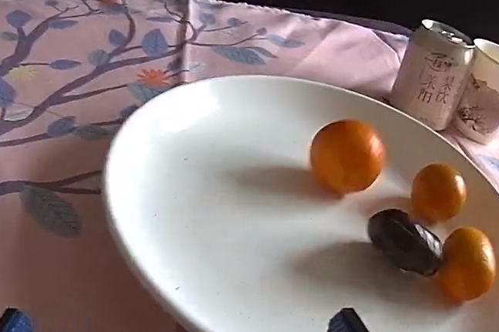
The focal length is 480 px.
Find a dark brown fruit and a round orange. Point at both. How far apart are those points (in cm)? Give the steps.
Dark brown fruit: at (398, 235), depth ≈ 22.8 cm
Round orange: at (346, 152), depth ≈ 27.1 cm
Difference in the image plane ≈ 4.9 cm
Depth difference = 27.1 − 22.8 = 4.3 cm
Straight-line distance = √(difference in the image plane² + depth difference²) = √(4.9² + 4.3²) = 6.5 cm
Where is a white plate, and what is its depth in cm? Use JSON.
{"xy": [221, 218], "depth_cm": 26.4}
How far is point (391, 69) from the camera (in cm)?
47.9
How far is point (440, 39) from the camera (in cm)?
34.6
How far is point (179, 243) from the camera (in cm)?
24.2
